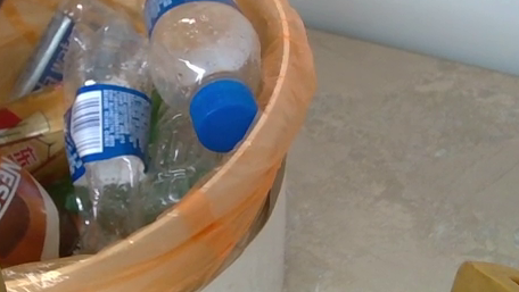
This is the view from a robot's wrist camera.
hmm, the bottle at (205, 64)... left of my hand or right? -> left
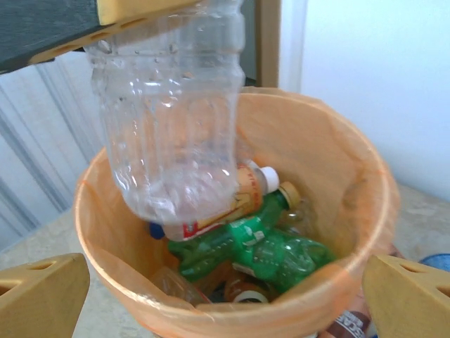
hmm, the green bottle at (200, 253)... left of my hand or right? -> left
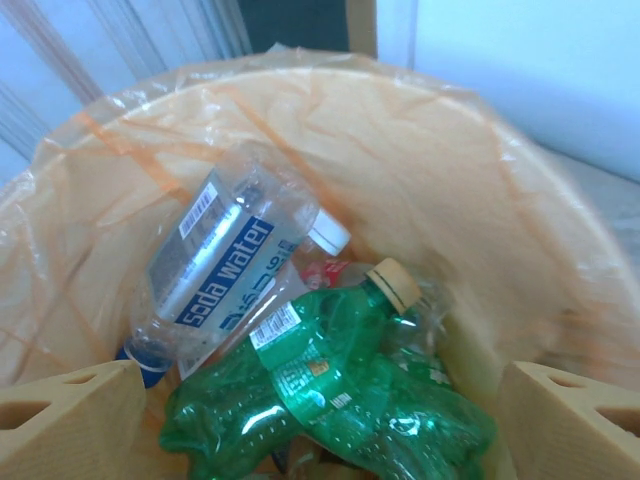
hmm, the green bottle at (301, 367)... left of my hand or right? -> left
